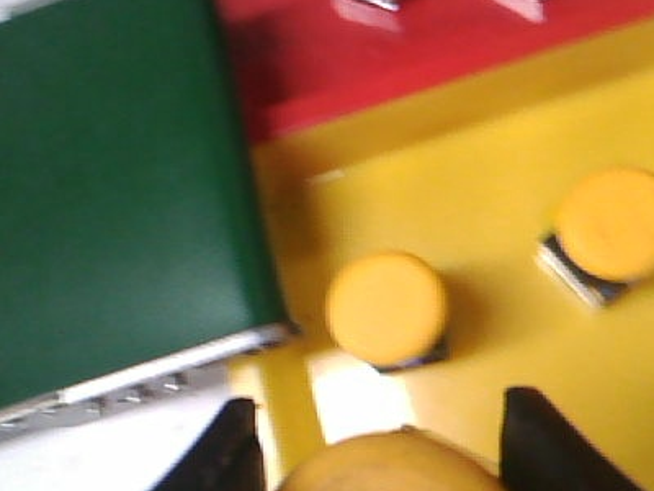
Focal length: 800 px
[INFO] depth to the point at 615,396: 12 inches
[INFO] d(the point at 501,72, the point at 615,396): 5 inches
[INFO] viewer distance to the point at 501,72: 12 inches
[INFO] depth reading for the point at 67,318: 11 inches
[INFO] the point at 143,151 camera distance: 12 inches
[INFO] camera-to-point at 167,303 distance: 11 inches
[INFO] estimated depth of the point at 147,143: 12 inches
